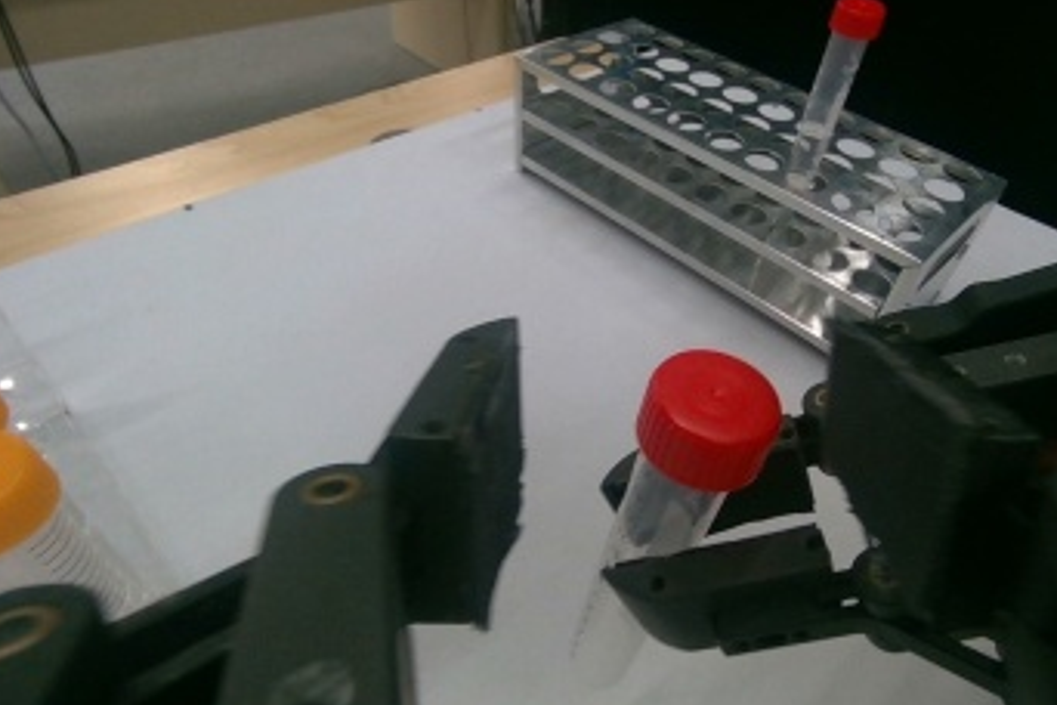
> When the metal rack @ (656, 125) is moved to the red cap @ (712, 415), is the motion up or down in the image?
Down.
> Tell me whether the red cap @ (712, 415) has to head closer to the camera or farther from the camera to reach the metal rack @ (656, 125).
Farther.
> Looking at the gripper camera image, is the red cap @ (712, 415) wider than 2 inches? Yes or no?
No.
